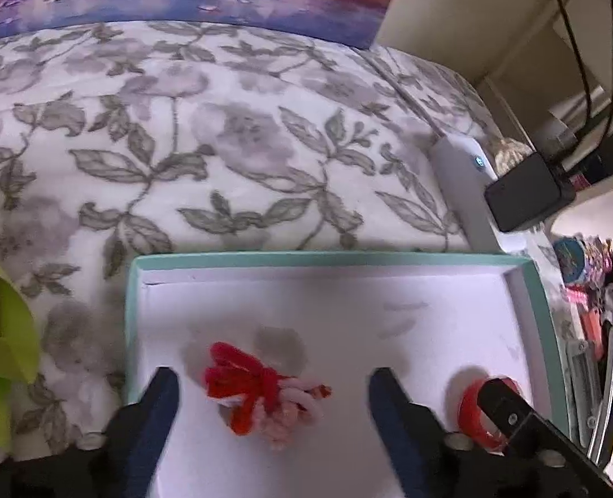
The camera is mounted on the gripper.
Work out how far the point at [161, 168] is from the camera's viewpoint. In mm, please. The point at [161, 168] sits about 198 mm away.
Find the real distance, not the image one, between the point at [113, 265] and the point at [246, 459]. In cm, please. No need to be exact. It's about 12 cm.
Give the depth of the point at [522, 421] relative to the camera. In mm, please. The depth is 127 mm.
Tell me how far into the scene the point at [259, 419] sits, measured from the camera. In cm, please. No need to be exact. It's 14 cm away.
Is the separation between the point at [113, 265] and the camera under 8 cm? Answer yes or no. No
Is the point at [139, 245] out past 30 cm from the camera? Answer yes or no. No
